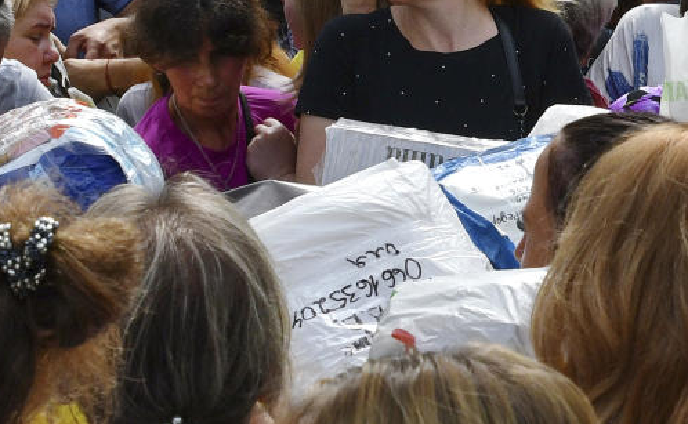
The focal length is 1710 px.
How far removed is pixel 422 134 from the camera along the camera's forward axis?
3.78 m

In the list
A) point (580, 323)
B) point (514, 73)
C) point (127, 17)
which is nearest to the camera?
point (580, 323)

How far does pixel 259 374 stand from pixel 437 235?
2.36 ft

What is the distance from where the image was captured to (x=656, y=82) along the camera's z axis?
430 centimetres

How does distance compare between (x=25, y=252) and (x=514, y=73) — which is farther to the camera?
(x=514, y=73)

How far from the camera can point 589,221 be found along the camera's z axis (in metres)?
2.42

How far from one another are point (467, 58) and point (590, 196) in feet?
5.14

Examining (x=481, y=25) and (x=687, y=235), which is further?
(x=481, y=25)

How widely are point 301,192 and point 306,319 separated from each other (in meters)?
0.55

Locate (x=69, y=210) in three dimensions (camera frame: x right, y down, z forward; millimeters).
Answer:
(-339, -3, 2137)

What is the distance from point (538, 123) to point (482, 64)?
0.38 m

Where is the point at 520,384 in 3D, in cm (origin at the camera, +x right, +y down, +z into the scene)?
(18, 18, 175)

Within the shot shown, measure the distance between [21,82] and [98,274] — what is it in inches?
79.6

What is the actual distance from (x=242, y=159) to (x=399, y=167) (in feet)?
3.63

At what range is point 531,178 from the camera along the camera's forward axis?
10.8ft

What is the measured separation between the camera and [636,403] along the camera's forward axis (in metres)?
2.26

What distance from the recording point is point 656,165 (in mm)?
2399

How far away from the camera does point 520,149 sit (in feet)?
11.3

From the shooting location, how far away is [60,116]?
323 centimetres

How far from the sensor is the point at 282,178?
4.21 metres

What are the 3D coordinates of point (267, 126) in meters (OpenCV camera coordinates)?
(-0.19, -0.21, 4.20)

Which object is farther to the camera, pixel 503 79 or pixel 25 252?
pixel 503 79

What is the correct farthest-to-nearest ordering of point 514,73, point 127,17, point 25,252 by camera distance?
point 127,17
point 514,73
point 25,252
